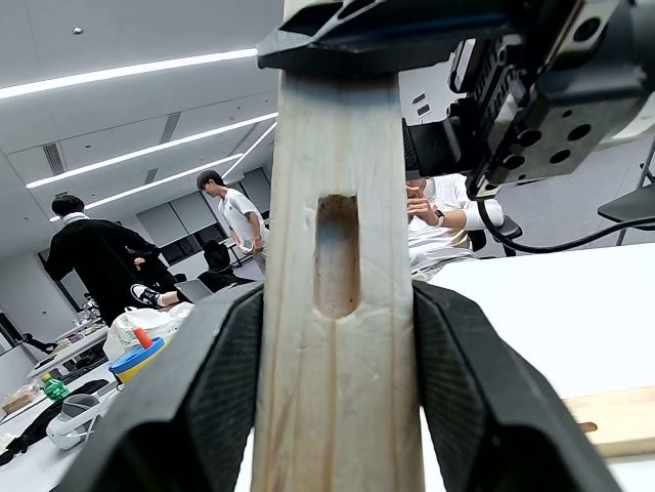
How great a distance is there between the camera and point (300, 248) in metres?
0.084

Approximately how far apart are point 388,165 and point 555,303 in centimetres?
50.0

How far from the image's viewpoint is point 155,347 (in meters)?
0.525

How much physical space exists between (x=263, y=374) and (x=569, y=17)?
14.9 cm

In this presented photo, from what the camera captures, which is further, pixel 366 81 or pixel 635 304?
pixel 635 304

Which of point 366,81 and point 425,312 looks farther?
point 366,81

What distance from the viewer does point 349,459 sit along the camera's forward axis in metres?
0.072

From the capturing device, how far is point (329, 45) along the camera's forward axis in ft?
0.305

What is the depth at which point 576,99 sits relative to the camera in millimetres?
119

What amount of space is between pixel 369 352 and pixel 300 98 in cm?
7.9

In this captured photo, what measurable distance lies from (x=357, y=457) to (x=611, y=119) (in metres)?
0.163

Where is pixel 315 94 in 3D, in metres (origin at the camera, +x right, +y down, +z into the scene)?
(-0.006, -0.055, 0.098)

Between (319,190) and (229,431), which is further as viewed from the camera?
(319,190)

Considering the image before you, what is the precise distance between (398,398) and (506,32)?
128mm

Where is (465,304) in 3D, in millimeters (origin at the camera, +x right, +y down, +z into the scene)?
(29, 8, 70)

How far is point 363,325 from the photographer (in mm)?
79

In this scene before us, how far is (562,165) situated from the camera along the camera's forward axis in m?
0.143

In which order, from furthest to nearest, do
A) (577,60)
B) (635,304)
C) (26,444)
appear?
(26,444)
(635,304)
(577,60)

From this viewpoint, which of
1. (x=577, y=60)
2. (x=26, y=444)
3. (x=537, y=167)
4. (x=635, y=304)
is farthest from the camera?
(x=26, y=444)

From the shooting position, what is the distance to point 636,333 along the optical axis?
1.173 feet

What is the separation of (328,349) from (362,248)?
1.11 inches

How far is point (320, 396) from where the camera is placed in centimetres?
7.5

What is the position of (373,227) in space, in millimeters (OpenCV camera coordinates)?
(11, -12, 86)
